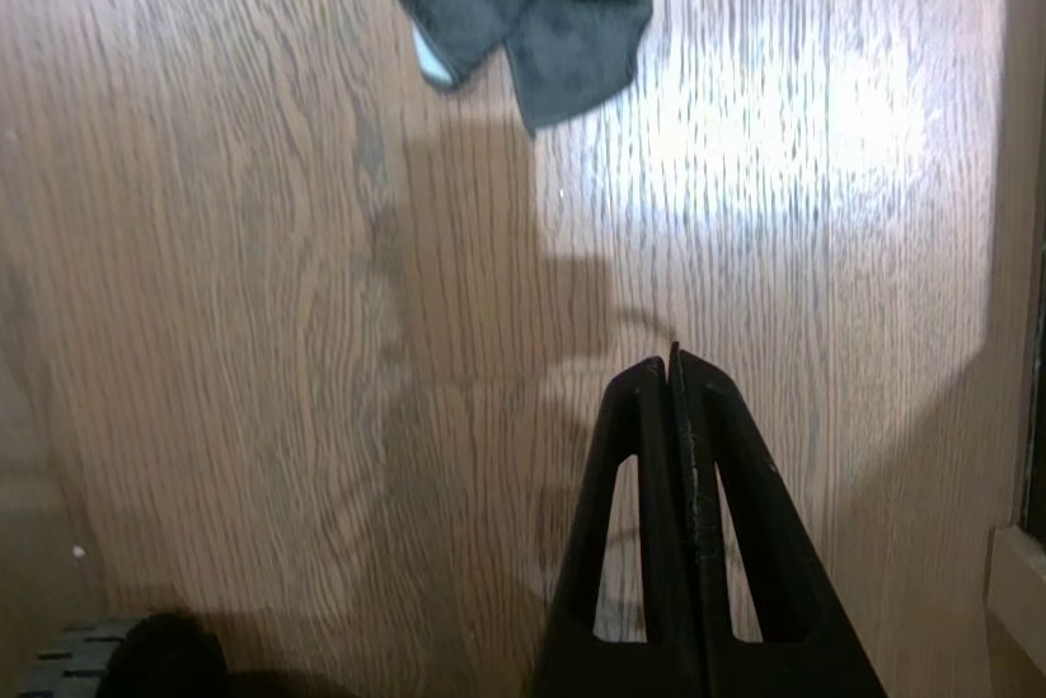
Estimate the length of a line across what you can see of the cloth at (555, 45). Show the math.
Physical span ~ 12.3 cm
Endpoints: (414, 45), (641, 45)
Apparent span = 641 - 414 = 227 px
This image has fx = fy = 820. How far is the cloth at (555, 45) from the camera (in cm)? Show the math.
Distance = focal length * physical span / apparent span = 820 * 12.3 / 227 = 44.4 cm
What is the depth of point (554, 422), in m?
0.519
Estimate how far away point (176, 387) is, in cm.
51.6
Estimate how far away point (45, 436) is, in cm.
52.7
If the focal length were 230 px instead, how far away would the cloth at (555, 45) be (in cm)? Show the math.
Distance = focal length * physical span / apparent span = 230 * 12.3 / 227 = 12.5 cm
